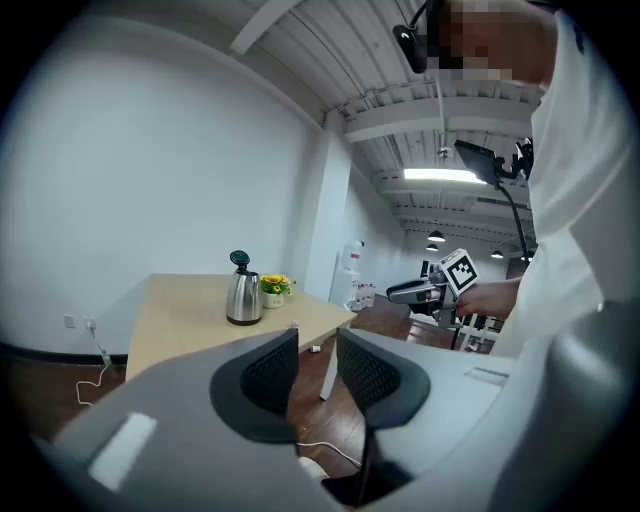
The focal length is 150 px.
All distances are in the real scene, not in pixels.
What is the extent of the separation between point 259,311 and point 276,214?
1127 mm

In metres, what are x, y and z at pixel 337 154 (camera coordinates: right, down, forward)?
(0.218, -1.274, 1.699)

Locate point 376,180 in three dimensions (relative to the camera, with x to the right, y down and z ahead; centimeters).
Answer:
(127.0, -168.5, 309.3)

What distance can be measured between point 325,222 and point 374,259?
7.833ft

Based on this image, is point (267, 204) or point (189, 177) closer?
point (189, 177)

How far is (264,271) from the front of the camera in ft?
4.833

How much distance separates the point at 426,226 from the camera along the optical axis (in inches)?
181.15

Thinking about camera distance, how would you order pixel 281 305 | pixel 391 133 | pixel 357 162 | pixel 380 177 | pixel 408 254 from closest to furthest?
1. pixel 281 305
2. pixel 391 133
3. pixel 357 162
4. pixel 380 177
5. pixel 408 254

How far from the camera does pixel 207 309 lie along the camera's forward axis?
1.892 feet

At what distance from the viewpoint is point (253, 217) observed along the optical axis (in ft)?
4.250

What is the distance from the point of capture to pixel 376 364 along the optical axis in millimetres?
68

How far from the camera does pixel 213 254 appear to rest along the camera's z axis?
1.073 meters

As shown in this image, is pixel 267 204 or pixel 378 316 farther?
pixel 378 316

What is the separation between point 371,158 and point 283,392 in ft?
11.365

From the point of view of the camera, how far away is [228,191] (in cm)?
107.6

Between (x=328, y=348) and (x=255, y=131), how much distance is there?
7.742 feet

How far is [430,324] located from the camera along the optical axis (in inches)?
96.06

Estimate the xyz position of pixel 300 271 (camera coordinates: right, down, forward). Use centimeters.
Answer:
(-22.2, 18.7, 167.5)

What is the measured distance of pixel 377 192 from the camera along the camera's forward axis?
3.223 metres

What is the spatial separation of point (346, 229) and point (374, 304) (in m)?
1.985

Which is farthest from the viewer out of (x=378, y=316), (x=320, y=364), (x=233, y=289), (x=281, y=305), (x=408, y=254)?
(x=408, y=254)

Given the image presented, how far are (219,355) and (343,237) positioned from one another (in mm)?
2505
